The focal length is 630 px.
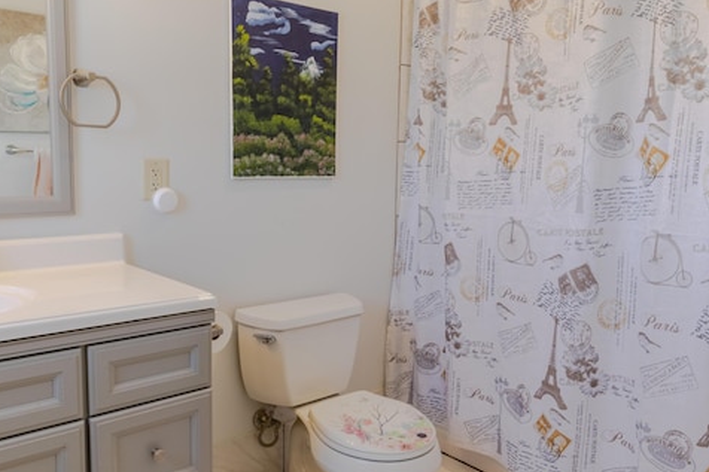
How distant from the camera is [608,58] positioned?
1.86m

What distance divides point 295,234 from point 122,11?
870mm

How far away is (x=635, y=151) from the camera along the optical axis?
1.83 m

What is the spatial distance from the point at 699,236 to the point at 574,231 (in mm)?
354

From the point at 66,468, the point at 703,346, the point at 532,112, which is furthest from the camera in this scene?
the point at 532,112

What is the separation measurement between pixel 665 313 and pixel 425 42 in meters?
1.26

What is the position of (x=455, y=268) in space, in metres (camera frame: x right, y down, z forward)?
(0.36, 0.12, 2.28)

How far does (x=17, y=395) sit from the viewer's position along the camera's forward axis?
3.73 feet

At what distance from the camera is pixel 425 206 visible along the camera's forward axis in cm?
240

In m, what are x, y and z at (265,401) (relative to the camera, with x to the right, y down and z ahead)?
(-0.29, 0.55, 2.07)

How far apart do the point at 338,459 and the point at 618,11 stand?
59.9 inches

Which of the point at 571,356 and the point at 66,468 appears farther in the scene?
the point at 571,356

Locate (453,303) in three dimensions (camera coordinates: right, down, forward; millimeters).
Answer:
(361, 245, 2296)

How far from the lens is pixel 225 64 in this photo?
1.92 m

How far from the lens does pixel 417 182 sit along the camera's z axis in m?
2.41

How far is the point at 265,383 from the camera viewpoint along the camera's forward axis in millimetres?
2026

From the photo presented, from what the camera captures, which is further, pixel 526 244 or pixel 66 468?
pixel 526 244

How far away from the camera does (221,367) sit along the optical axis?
205 centimetres

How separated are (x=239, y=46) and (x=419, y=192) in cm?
87

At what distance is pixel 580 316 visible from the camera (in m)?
1.96

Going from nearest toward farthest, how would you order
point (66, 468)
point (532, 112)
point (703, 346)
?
point (66, 468) < point (703, 346) < point (532, 112)

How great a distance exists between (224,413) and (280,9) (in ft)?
4.34

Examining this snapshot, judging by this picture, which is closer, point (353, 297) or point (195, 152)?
point (195, 152)
